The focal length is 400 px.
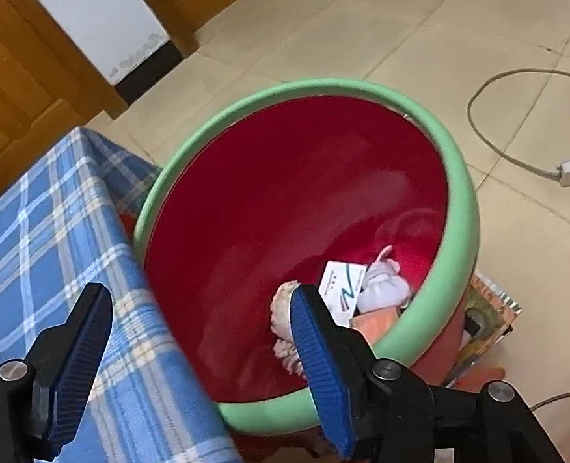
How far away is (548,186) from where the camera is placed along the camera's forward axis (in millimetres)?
699

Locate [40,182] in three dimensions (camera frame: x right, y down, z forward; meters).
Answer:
(-0.260, -0.049, 0.371)

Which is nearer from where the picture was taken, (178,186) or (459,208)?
(459,208)

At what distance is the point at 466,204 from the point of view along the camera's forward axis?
0.585 ft

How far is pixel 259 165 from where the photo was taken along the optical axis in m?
0.339

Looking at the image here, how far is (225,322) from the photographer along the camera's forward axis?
1.234ft

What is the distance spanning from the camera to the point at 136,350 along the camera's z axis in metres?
0.197

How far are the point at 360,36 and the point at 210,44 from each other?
0.779 m

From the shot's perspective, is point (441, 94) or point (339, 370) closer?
point (339, 370)

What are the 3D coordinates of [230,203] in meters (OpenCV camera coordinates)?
(-0.048, -0.025, 0.350)

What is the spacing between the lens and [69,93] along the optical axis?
1.654 m

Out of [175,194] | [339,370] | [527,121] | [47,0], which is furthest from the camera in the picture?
[47,0]

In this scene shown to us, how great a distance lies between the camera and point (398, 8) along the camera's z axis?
1271 millimetres

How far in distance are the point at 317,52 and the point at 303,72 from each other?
0.114 metres

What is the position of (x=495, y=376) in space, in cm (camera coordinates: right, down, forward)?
(34.6, 23.5, 55.3)

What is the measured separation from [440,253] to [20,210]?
39.1 cm

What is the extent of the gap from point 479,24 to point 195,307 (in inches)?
47.97

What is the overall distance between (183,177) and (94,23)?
152.3 centimetres

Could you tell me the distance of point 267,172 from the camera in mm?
346

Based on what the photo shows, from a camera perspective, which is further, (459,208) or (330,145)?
(330,145)

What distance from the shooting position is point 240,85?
1385 mm

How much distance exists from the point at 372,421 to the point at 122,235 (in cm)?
23.4

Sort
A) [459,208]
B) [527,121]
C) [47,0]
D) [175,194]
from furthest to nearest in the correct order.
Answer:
[47,0]
[527,121]
[175,194]
[459,208]
